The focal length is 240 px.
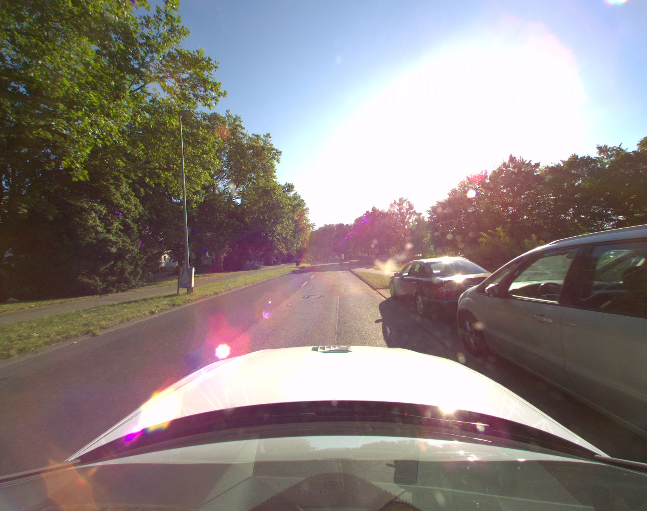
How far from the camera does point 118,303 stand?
8.98 meters

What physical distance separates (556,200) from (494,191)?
222 inches

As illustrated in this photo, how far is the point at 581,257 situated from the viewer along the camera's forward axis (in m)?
2.17

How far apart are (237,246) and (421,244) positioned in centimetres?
3815

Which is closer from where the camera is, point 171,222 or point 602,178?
point 171,222

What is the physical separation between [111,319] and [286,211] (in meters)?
27.9

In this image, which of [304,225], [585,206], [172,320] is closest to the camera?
[172,320]

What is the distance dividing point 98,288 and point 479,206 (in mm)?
34426

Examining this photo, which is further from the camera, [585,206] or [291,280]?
[585,206]

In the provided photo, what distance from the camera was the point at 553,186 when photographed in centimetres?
2442

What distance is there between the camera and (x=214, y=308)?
8.27m

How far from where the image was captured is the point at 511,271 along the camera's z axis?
2.93 m

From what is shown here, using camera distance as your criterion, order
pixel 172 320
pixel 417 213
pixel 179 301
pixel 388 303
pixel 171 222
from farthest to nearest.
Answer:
1. pixel 417 213
2. pixel 171 222
3. pixel 179 301
4. pixel 388 303
5. pixel 172 320

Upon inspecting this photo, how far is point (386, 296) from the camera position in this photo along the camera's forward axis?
9537 mm

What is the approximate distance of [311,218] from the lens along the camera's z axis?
189 ft

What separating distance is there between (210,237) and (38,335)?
22.8m

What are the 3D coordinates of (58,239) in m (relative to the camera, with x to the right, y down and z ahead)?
(-14.59, -0.77, 13.10)

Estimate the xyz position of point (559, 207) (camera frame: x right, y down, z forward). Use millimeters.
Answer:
(22226, -4436, 23208)

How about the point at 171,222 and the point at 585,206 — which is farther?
the point at 585,206

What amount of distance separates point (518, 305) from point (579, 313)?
794 mm

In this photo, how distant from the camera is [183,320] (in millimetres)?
6680

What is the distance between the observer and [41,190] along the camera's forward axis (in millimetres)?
13705

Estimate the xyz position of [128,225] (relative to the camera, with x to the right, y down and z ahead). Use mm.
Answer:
(-12623, -1788, 15339)
